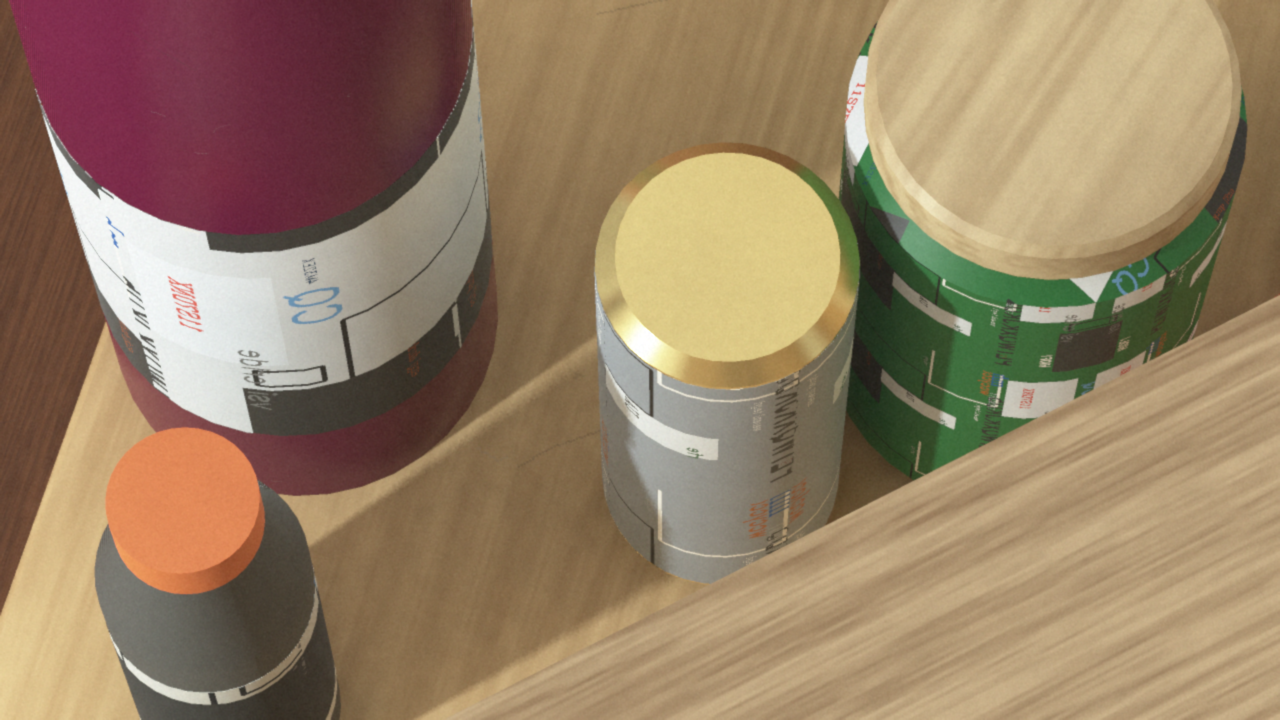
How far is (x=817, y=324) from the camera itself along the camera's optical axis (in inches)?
37.07

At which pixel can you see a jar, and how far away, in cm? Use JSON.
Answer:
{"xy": [1029, 206], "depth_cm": 93.5}

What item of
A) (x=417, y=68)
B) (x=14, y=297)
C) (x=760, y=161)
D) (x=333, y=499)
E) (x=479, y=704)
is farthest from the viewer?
(x=14, y=297)

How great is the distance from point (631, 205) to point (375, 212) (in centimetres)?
5.3

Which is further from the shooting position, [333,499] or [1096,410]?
[333,499]

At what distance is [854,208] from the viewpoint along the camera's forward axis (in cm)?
97.3

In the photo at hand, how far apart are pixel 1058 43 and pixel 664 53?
18.0cm

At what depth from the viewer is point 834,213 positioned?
951 mm

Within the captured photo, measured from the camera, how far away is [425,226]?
0.962 meters

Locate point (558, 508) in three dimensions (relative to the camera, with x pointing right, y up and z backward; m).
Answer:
(-0.018, -0.033, -1.069)

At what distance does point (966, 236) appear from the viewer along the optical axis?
3.068ft

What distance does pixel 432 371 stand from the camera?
3.392 ft

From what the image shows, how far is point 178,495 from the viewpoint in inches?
36.32

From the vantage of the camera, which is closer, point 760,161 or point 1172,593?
point 1172,593

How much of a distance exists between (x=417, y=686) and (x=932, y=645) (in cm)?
35.2

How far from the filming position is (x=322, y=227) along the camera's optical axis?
929 millimetres

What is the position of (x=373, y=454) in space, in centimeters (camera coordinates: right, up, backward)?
(-5.9, -2.1, -105.6)

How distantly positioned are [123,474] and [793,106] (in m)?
0.240

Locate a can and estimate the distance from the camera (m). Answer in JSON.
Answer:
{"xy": [723, 356], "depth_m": 0.939}
